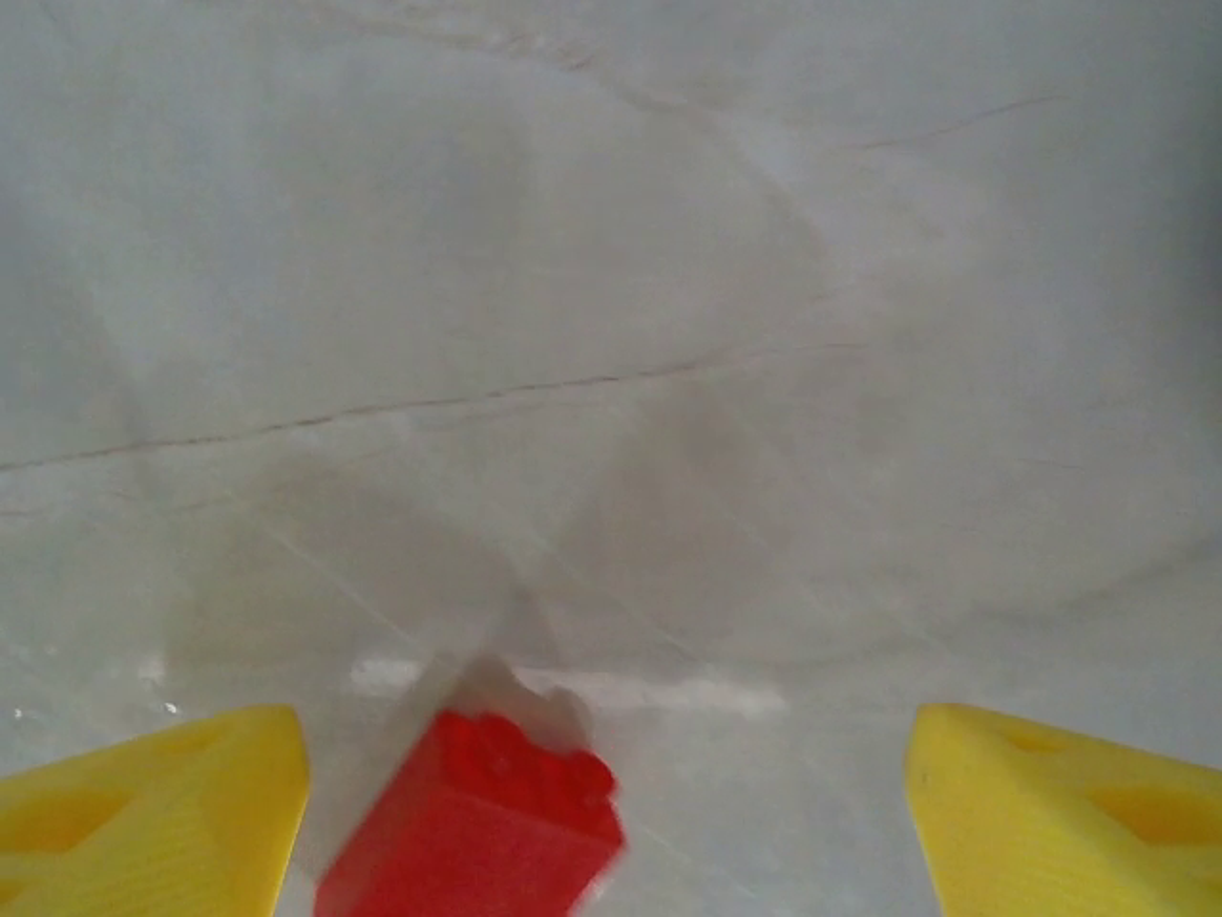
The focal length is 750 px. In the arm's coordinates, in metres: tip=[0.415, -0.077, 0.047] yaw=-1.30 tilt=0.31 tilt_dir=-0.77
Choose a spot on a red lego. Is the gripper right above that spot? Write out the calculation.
Red lego: pixel (474, 841)
Spot straight below the gripper: (564, 650)
Error right in the image ≈ -0.017 m
Error up in the image ≈ -0.020 m
Image right, in the arm's axes = (cos(yaw), sin(yaw)) = (cos(-1.30), sin(-1.30)) = (0.267, -0.964)
Image up, in the arm's axes = (-sin(yaw), cos(yaw)) = (0.964, 0.267)
Move = error right * image right + error up * image up = -0.017 * (0.267, -0.964) + (-0.020) * (0.964, 0.267) = (-0.024, 0.011) m
Target = tip + move = (0.415, -0.077) + (-0.024, 0.011) = (0.391, -0.066) m
Length of the move = sqrt((-0.024)^2 + 0.011^2) = 0.026 m
Lined up (within 0.02 m)? 0.026 >= 0.02, so no
